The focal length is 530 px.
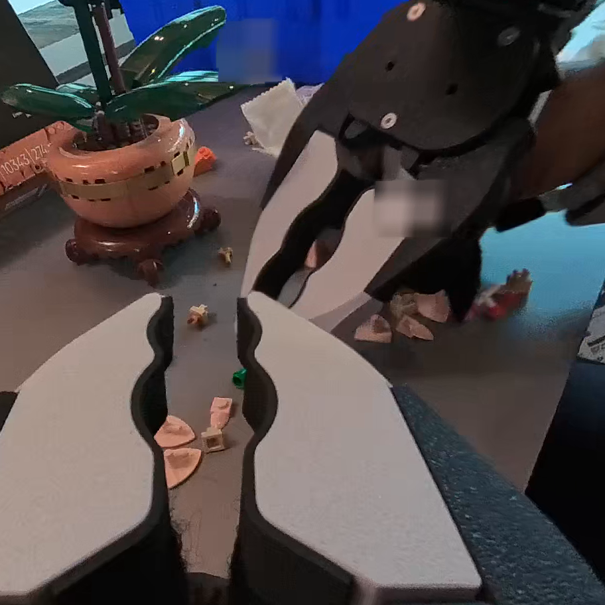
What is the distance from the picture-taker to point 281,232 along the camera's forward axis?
0.230 m

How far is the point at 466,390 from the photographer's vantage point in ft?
0.757

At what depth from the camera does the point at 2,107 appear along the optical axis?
0.323 metres

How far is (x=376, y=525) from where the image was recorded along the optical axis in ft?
0.236

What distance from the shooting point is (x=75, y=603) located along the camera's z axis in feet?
0.192

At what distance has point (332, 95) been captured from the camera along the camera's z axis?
234 mm

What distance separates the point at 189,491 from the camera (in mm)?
193

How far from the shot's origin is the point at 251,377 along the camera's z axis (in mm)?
102
